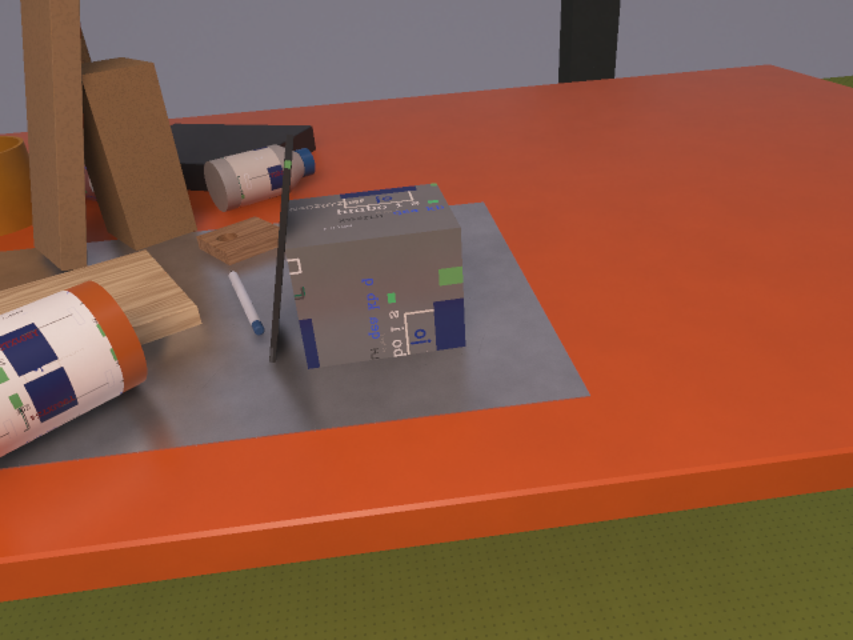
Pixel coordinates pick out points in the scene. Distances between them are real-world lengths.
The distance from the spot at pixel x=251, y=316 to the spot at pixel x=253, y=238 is 13.6 centimeters.
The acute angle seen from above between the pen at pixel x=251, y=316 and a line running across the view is 65°.
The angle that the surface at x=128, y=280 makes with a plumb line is 90°.
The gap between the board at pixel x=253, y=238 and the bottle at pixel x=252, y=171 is 5.0 centimeters.
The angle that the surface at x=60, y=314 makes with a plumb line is 66°.
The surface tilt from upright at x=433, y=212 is 90°.
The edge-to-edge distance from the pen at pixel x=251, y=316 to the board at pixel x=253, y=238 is 1.9 centimeters.
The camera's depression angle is 30°.
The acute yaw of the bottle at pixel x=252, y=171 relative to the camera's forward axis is 53°.
